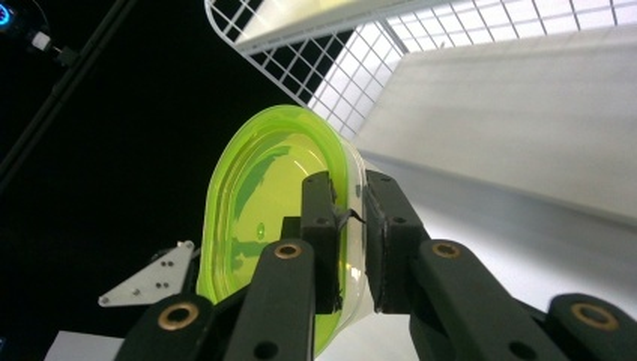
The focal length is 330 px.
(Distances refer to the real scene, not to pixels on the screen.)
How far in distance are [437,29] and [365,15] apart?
30.0 cm

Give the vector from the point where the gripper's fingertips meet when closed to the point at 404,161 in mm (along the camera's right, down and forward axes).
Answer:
(84, -26, 236)

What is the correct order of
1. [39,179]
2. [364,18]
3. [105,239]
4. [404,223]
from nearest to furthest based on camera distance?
[404,223], [364,18], [39,179], [105,239]

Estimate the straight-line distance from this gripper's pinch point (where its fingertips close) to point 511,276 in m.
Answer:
0.194

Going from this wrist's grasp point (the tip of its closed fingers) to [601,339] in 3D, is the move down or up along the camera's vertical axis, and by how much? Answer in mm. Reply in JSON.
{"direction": "down", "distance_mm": 18}

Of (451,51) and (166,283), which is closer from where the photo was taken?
(166,283)

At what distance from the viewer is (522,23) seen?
1.026ft

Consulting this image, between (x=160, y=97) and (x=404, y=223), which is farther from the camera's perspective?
(x=160, y=97)

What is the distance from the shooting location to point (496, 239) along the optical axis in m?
0.257

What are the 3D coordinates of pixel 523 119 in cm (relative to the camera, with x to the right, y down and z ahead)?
(17.3, -5.1, 27.3)

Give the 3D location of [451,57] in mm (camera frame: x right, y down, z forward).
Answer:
(153, -140, 373)

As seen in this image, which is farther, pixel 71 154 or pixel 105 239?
pixel 105 239

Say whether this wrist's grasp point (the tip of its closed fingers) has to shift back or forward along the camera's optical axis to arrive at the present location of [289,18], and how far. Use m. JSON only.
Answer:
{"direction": "forward", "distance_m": 0.119}

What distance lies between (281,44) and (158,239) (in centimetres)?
111.4

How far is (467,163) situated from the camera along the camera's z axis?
29.2cm

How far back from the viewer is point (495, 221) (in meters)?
0.264

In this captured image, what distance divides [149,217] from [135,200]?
0.247ft

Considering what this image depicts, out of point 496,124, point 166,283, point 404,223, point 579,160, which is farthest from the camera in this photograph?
point 166,283

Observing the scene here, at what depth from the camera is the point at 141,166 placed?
3.543ft

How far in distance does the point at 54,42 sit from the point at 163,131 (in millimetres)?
361

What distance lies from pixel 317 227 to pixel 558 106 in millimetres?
272

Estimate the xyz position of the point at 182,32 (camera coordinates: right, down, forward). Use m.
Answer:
(-0.428, -0.467, 1.026)

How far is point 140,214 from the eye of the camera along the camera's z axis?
3.679 feet

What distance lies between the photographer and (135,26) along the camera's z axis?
96.7 centimetres

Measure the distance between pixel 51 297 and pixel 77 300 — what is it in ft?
0.235

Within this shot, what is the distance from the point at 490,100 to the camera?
307 mm

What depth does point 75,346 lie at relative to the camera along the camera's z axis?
1.129 meters
